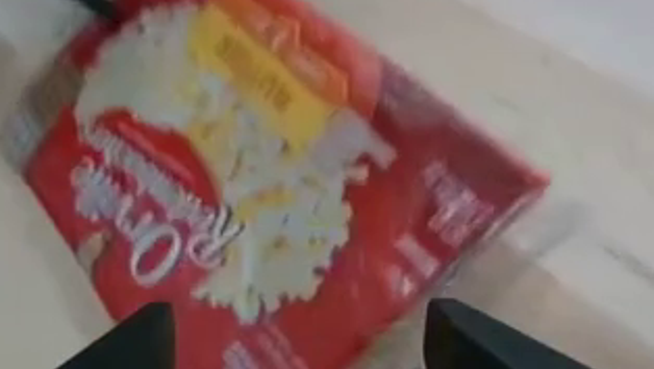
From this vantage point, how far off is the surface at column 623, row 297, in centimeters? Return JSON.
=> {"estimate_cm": 16.5}
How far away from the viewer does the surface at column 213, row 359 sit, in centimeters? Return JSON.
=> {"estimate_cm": 17.6}
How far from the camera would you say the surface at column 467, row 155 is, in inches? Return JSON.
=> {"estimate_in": 6.5}
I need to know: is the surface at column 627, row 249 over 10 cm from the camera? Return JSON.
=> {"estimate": true}
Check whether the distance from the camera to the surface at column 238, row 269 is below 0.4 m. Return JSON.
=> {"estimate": true}
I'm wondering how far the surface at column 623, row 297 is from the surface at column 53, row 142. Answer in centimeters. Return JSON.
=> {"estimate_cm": 17.4}
